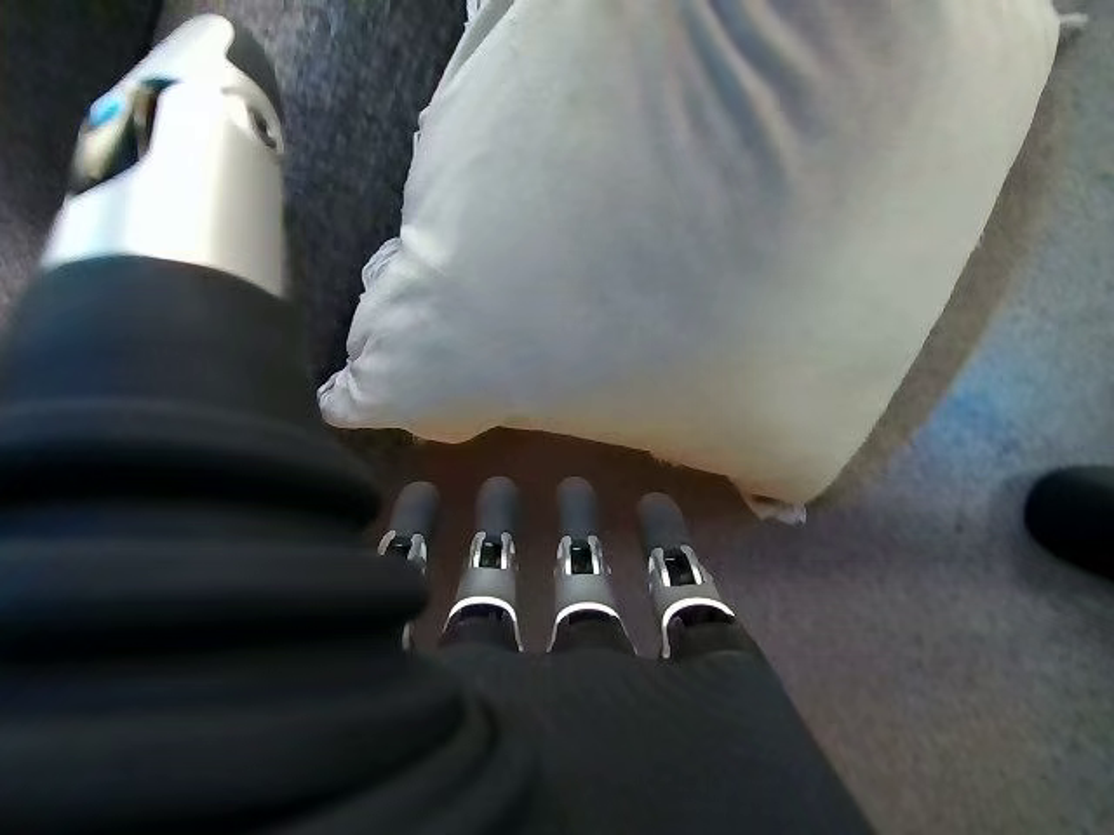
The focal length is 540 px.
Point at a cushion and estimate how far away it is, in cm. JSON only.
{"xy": [733, 228], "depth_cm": 27.6}
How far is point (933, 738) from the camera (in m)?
0.37
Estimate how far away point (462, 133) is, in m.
0.27
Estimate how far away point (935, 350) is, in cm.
39.7
